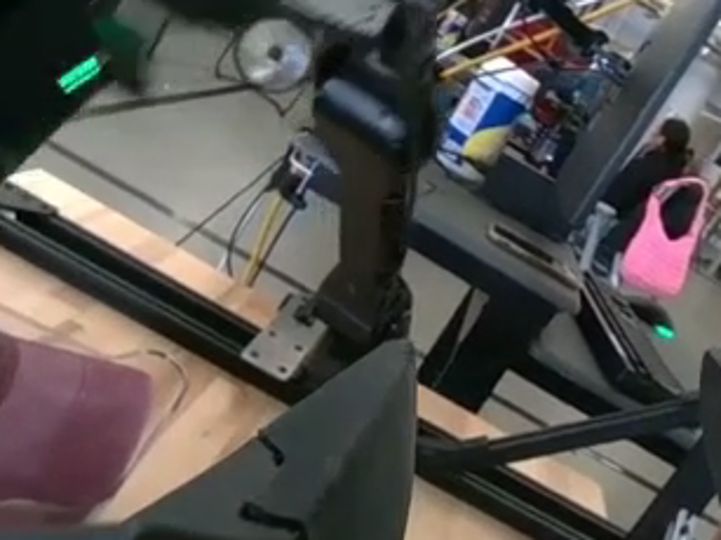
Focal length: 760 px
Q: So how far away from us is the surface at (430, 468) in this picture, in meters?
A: 0.743 meters
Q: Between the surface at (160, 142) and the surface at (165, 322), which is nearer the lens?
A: the surface at (165, 322)
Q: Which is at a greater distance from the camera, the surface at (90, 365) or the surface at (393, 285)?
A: the surface at (393, 285)
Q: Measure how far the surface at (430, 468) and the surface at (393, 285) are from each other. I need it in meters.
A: 0.193 meters
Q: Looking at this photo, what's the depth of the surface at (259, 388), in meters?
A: 0.750 meters
